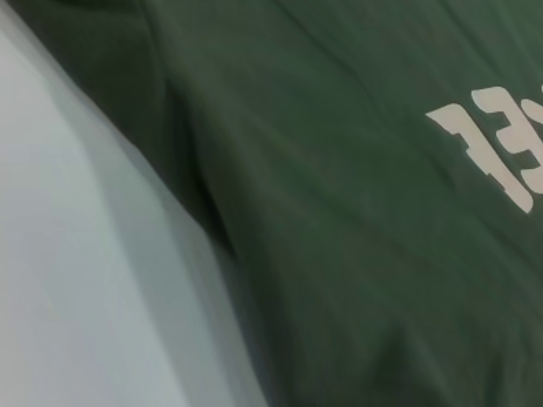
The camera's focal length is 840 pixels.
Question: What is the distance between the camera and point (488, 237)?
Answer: Approx. 301mm.

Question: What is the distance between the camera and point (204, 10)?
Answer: Approx. 276mm.

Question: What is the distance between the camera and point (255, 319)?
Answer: Approx. 214mm.

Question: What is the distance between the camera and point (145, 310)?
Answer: Approx. 203mm.

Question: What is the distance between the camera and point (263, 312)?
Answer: Approx. 209mm.

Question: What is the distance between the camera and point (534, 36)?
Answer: Approx. 421mm.

